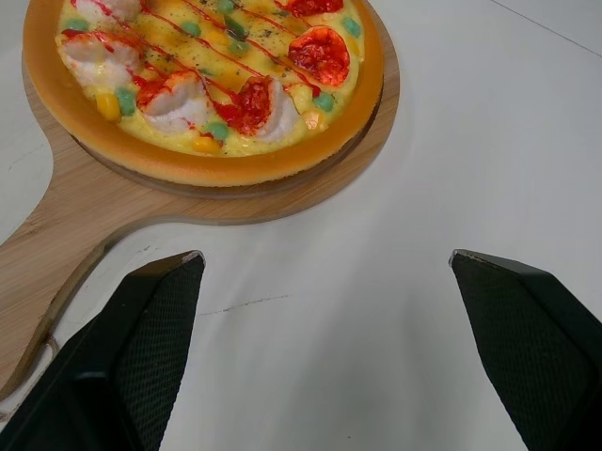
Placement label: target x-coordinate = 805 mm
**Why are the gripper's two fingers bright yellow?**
The gripper's two fingers are black rather than bright yellow.

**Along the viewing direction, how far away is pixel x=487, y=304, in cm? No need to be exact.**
9 centimeters

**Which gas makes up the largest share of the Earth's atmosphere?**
Nitrogen

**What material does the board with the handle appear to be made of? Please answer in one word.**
Wood

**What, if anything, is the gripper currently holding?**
The gripper is not holding anything.

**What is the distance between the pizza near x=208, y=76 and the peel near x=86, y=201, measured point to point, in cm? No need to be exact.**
8 centimeters

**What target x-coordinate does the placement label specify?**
805 mm

